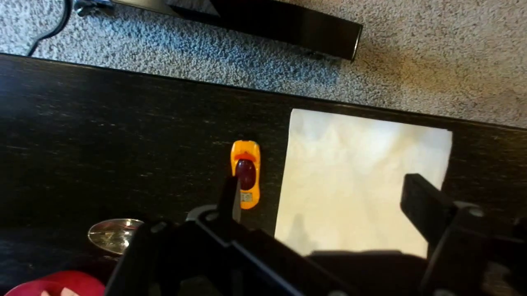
**Question:** Is the orange toy car seen at column 244, row 151 small enough across to fit a 55 mm opening?
**Answer:** yes

**Question:** how long is the orange toy car seen at column 244, row 151
No need to be exact.
**Answer:** ~72 mm

